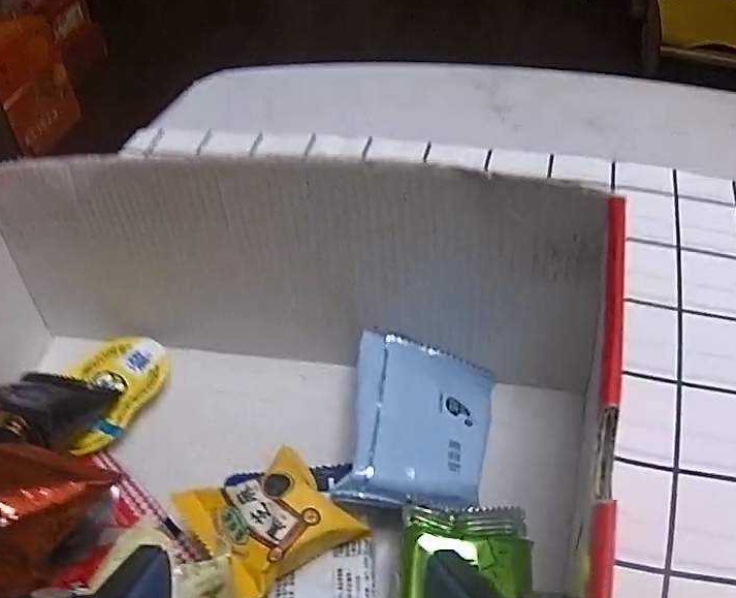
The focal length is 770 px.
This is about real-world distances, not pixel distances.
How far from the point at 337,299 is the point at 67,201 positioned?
124mm

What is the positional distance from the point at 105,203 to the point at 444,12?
2.174 meters

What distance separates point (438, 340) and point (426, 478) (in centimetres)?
6.9

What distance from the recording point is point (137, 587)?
0.109m

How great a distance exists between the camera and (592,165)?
0.437 meters

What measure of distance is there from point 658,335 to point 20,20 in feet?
6.658

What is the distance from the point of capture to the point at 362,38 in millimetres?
2203

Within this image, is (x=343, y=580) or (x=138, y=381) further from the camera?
(x=138, y=381)

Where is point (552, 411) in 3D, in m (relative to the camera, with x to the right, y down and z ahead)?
(0.077, 0.045, 0.311)

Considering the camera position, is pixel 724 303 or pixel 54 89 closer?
pixel 724 303

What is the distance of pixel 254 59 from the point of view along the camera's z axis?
2.184m

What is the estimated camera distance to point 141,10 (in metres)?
2.646

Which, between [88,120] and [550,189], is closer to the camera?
[550,189]

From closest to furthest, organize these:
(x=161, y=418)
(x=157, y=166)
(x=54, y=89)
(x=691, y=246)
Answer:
1. (x=157, y=166)
2. (x=161, y=418)
3. (x=691, y=246)
4. (x=54, y=89)

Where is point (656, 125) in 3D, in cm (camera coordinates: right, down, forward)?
(18.7, -11.5, 46.8)

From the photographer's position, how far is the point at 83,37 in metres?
2.213

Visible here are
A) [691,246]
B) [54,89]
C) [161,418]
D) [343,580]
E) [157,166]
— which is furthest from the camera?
[54,89]

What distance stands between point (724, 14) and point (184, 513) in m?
1.845

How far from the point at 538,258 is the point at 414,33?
6.797ft

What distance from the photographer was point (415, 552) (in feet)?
0.804

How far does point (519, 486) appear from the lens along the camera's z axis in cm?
28.8

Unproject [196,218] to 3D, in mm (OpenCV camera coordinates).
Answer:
(-69, -33, 305)

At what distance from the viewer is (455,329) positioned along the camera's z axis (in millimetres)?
311
